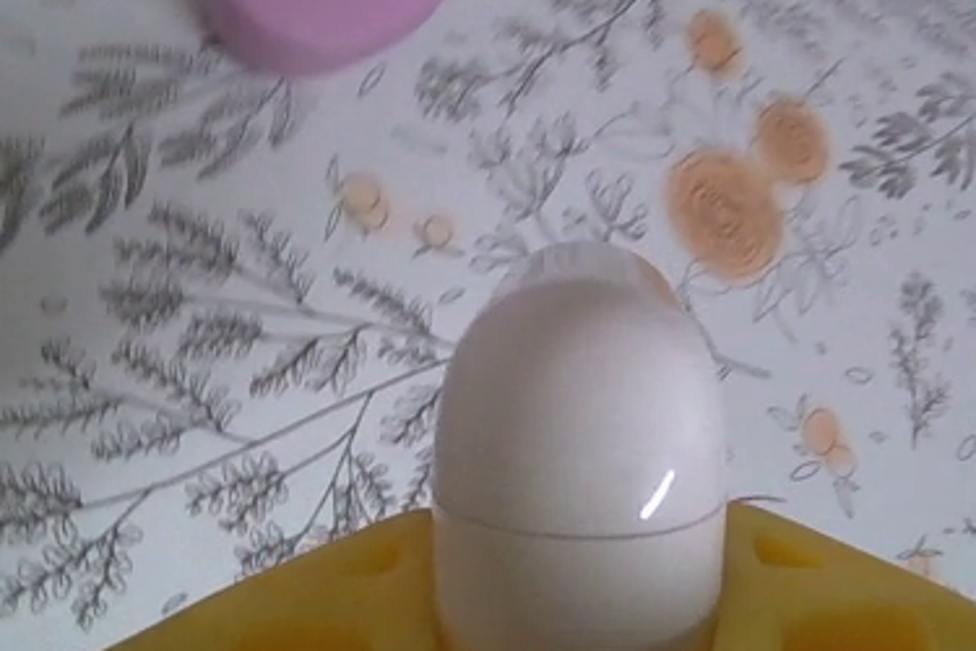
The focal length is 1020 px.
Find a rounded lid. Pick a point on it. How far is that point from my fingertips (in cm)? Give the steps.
Where the fingertips would meet: at (572, 562), depth ≈ 9.4 cm
Rounded lid: at (581, 410), depth ≈ 6.8 cm
Forward = object depth − fingertip depth = 6.8 − 9.4 = -2.6 cm
Right of the fingertips ≈ 0.0 cm
Down from the fingertips ≈ -2.0 cm
Straight-line distance = √(forward² + right² + down²) = √((-2.6)² + 0.0² + (-2.0)²) = 3.3 cm
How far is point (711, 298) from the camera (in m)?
0.275
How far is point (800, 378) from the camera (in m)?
0.281
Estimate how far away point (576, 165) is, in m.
0.268
